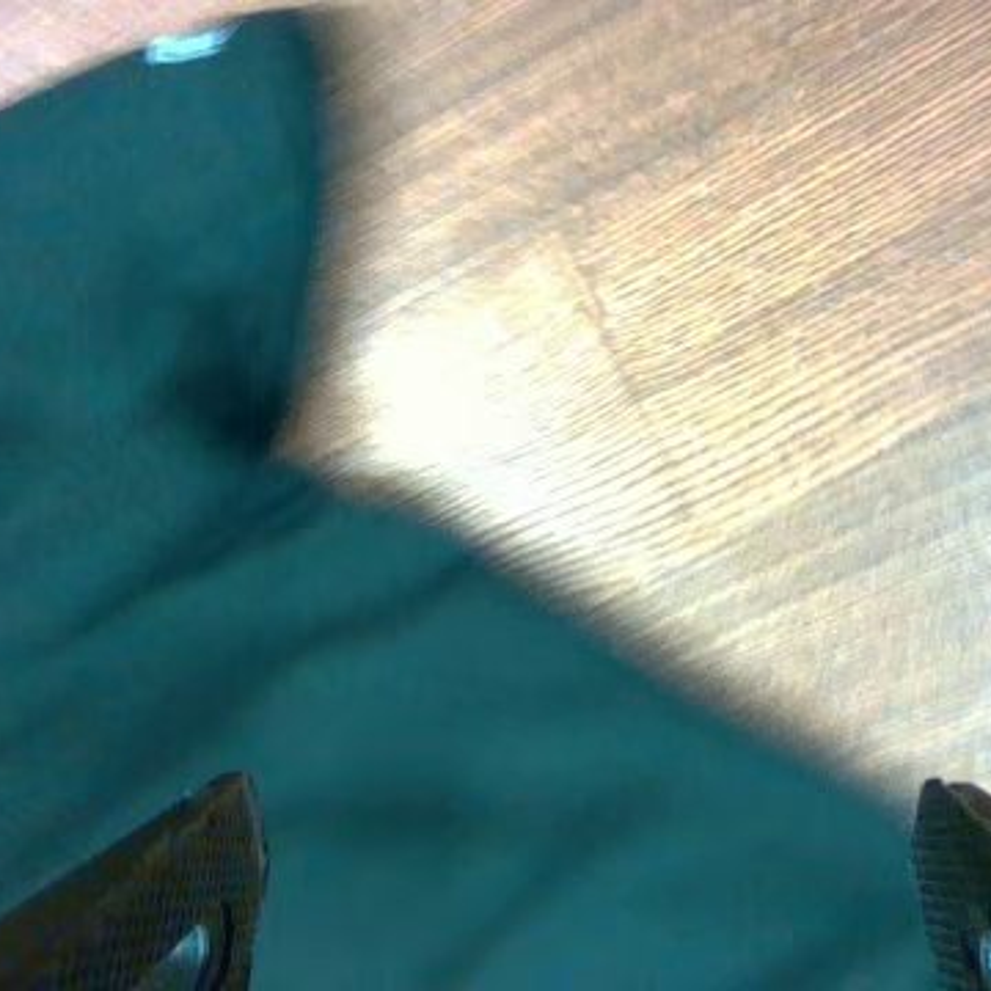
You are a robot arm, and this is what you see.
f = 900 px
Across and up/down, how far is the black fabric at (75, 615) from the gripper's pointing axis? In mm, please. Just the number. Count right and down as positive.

(-172, 83)

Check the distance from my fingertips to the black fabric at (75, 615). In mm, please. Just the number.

256

